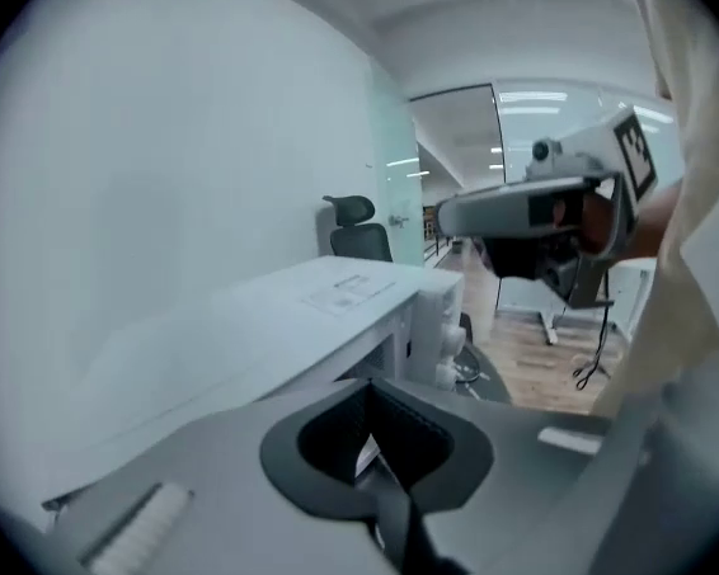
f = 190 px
Tell me which of the surface at (255, 263) and the microwave seen at (338, 301) is more distant from the lens. the surface at (255, 263)
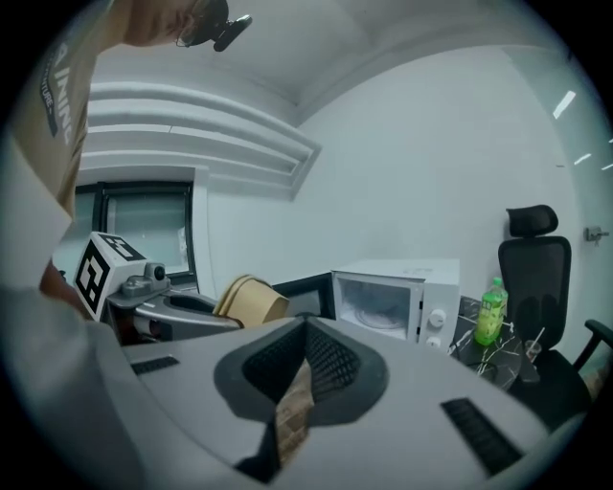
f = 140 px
Tell me which of the microwave seen at (397, 295) and the surface at (190, 248) is more distant from the lens. the surface at (190, 248)
